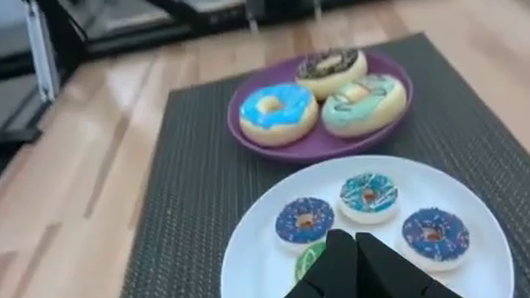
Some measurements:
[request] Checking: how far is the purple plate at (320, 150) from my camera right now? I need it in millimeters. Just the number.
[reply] 370
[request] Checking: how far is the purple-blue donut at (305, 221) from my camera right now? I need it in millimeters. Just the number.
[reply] 296
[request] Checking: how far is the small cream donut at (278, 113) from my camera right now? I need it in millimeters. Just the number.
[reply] 380
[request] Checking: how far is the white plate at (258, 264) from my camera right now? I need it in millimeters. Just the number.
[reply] 288
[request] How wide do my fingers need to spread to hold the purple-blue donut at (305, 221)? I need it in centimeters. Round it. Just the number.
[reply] 5
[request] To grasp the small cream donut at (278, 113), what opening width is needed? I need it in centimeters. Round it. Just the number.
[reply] 8
